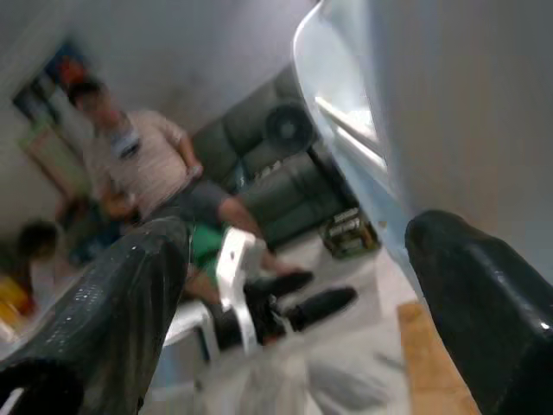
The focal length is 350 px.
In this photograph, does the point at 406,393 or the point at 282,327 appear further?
the point at 406,393

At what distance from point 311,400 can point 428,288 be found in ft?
3.61

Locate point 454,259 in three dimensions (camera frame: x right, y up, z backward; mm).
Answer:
(38, -12, -74)

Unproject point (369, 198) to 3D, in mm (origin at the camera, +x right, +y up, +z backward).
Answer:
(104, 7, -395)

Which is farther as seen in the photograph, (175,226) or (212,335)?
(212,335)

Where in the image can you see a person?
(146, 173)

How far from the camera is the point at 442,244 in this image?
0.259 feet

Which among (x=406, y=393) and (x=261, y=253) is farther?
(x=406, y=393)

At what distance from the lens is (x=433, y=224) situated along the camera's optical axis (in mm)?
88

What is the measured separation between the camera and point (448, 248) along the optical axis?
77mm

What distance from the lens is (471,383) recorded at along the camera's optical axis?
7.5 centimetres

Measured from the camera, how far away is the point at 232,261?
32.5 cm

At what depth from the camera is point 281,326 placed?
399 millimetres

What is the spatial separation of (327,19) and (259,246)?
25.6cm

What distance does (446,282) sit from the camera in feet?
0.26

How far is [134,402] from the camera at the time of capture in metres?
0.07

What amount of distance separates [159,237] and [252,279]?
0.30 meters

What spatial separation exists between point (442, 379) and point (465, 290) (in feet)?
3.31
